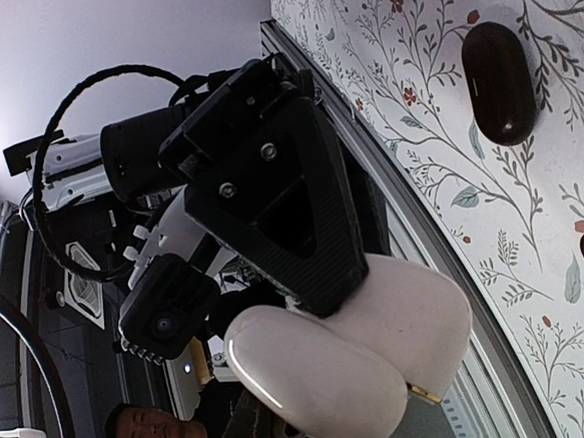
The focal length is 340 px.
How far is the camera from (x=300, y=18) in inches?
16.03

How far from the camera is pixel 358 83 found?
325mm

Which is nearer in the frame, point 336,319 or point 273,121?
point 336,319

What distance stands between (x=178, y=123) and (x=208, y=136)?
0.294 ft

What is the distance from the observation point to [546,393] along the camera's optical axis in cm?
16.8

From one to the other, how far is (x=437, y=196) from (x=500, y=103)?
0.121m

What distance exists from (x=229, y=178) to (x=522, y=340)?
0.716 ft

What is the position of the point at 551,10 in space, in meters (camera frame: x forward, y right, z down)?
(0.109, 0.125, -0.099)

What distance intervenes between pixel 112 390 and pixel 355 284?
4.262 m

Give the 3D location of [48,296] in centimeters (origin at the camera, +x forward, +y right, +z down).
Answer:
(297.0, -260.5, 84.1)

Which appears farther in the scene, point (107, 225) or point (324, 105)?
point (107, 225)

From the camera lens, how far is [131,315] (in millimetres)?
144

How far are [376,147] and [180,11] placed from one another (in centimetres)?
45.3

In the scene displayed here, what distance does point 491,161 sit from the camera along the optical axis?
18.9cm

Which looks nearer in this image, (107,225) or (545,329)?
(545,329)

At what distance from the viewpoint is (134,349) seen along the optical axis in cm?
14.8

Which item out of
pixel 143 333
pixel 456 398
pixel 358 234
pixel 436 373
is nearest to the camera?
pixel 436 373

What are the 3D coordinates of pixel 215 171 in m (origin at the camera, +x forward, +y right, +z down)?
(0.132, -0.030, -0.018)

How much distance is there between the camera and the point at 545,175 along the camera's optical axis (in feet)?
0.491

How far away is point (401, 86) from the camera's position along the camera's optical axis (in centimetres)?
25.8

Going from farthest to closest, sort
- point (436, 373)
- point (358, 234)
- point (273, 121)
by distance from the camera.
point (273, 121), point (358, 234), point (436, 373)

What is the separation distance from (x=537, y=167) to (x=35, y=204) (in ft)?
1.015

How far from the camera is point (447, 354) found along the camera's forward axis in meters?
0.066
